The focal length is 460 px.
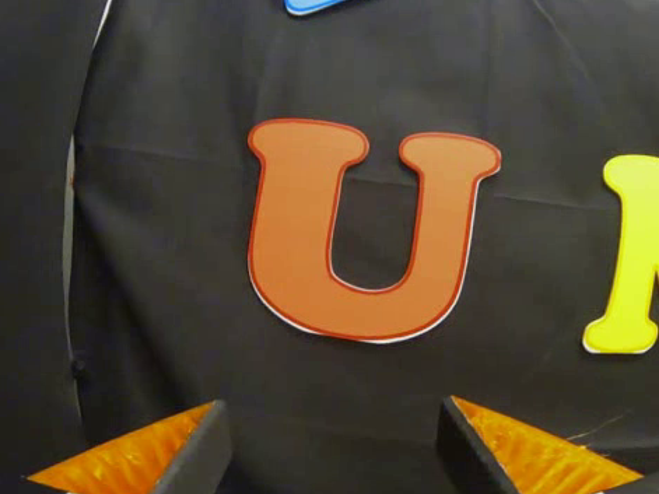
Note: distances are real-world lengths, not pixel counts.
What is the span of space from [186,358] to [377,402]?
253 millimetres

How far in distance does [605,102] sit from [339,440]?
0.579 meters

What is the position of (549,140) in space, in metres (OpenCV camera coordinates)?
(0.254, -0.136, 0.459)

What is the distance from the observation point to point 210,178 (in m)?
0.538

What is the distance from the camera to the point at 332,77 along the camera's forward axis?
50.9 centimetres

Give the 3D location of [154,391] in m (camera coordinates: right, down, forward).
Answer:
(-0.252, 0.239, 0.581)

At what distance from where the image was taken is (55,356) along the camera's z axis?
54.6cm

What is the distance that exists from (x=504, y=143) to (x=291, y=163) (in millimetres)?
251

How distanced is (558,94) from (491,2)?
0.162 metres

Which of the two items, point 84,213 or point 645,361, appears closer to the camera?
point 645,361

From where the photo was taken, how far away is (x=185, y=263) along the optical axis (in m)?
0.548

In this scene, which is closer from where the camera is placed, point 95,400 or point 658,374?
point 658,374

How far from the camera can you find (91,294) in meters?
0.579

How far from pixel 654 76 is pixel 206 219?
2.005ft

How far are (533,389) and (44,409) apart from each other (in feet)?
2.203

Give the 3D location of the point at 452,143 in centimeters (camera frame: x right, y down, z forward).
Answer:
(14.0, -13.2, 48.1)

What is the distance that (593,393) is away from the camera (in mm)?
458

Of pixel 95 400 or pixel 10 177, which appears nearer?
pixel 10 177

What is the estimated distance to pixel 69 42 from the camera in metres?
0.482

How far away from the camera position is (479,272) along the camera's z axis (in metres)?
0.481

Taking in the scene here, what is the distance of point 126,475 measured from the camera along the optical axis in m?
0.093
